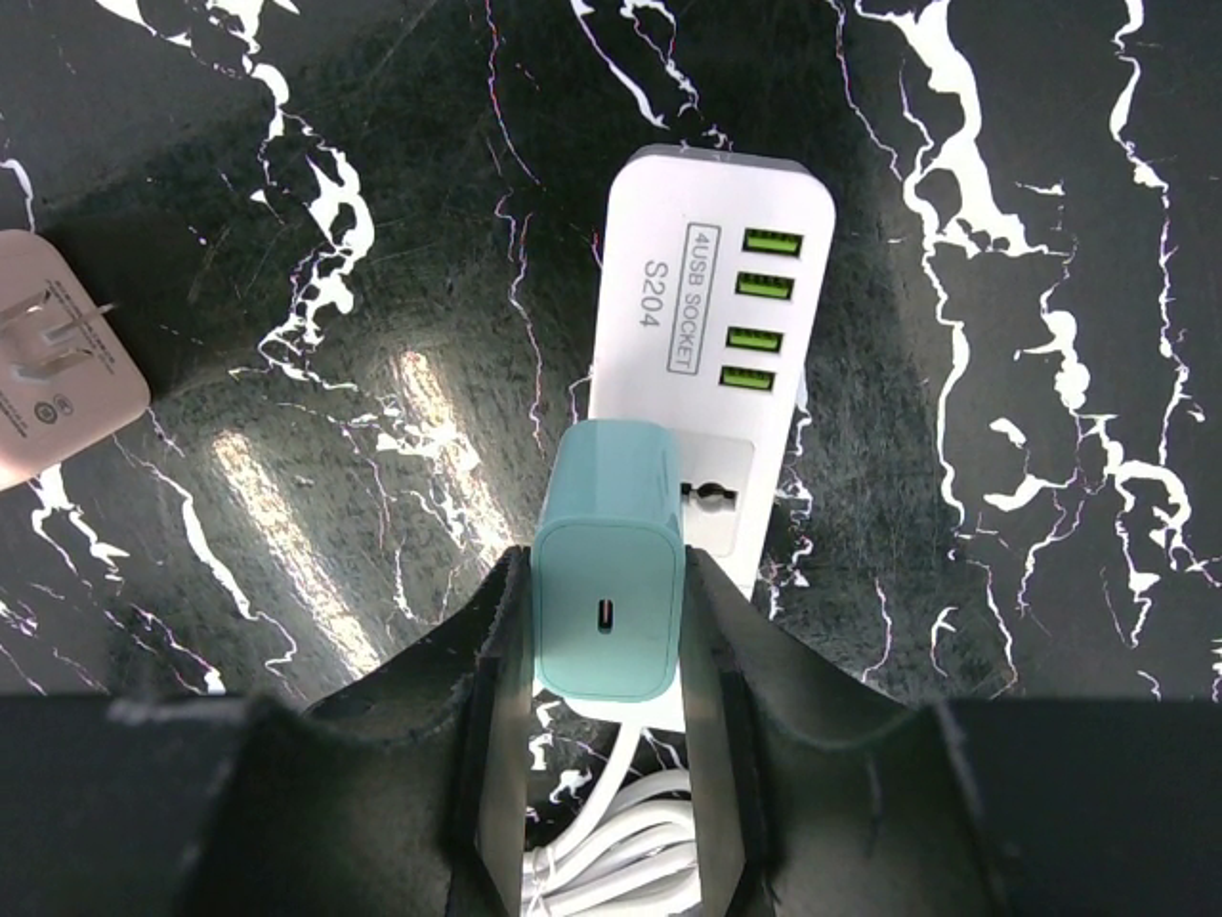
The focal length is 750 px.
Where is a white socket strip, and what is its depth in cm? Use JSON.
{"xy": [650, 409], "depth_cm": 17.5}
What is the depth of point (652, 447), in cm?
15.3
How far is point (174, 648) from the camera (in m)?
0.271
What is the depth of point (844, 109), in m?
0.175
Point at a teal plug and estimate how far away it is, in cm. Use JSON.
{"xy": [608, 554], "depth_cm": 13.1}
